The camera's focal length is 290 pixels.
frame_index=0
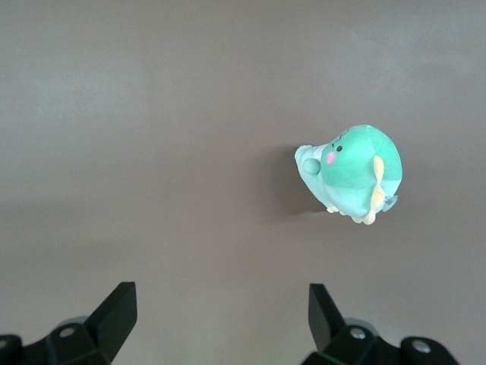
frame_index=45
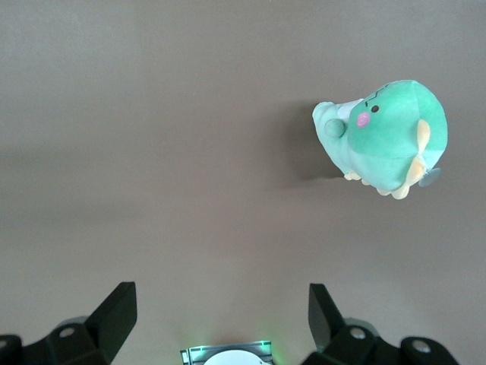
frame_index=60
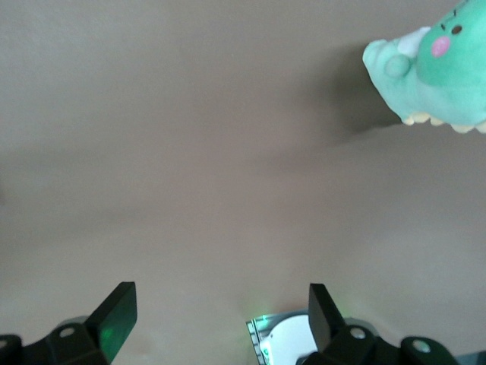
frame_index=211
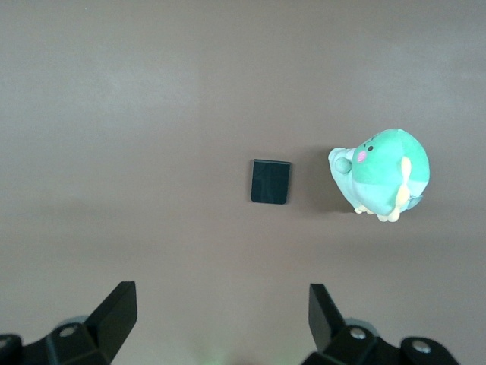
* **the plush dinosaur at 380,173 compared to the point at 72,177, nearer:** plush dinosaur at 380,173
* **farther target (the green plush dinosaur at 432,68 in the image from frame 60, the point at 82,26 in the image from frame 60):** point at 82,26 in the image from frame 60
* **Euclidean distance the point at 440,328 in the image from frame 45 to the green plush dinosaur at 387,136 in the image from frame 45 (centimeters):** 59.1
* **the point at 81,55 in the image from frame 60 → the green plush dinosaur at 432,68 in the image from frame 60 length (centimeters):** 43.0
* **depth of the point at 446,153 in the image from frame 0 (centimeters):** 55.8
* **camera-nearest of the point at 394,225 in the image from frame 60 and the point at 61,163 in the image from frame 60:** point at 61,163 in the image from frame 60
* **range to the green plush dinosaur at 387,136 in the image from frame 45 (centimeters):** 31.0
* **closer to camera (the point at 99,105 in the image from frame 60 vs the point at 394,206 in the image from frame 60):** point at 99,105 in the image from frame 60
